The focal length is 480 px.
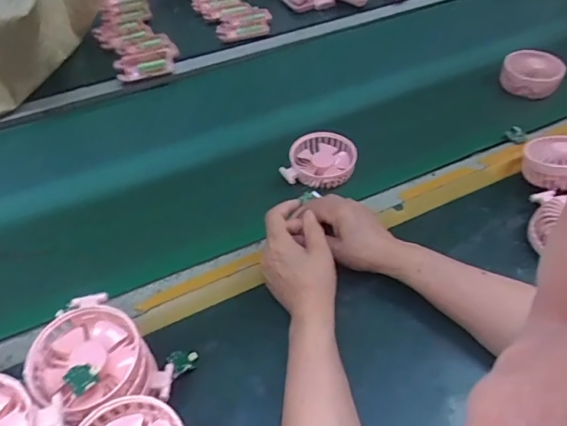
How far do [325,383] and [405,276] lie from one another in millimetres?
155

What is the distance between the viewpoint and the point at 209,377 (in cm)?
48.2

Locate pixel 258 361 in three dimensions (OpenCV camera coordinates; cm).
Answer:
(-2.6, 15.2, 49.1)

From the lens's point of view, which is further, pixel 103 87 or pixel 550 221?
pixel 103 87

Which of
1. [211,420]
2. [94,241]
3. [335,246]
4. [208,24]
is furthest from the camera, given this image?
[208,24]

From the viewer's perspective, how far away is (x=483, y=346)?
492 millimetres

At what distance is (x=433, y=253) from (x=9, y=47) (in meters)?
0.683

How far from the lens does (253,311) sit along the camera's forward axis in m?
0.522

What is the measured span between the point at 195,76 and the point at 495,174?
54.1cm

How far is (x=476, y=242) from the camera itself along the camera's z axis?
581 mm

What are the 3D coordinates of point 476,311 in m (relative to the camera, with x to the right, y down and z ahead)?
(0.196, 0.100, 0.483)

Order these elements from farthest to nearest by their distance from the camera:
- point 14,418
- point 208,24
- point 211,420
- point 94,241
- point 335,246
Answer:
point 208,24
point 94,241
point 335,246
point 211,420
point 14,418

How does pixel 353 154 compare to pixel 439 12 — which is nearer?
pixel 353 154

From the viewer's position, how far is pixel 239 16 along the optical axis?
0.953 meters

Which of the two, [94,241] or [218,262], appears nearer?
[218,262]

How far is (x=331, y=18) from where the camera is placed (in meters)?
0.930

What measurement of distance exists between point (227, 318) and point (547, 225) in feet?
1.266

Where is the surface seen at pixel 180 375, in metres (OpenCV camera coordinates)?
(-0.104, 0.163, 0.481)

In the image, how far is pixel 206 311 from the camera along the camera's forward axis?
531 millimetres

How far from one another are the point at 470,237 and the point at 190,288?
0.342 metres

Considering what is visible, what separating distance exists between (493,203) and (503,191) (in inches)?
0.96

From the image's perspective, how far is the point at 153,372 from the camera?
0.441 m

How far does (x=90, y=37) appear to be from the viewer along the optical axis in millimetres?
916
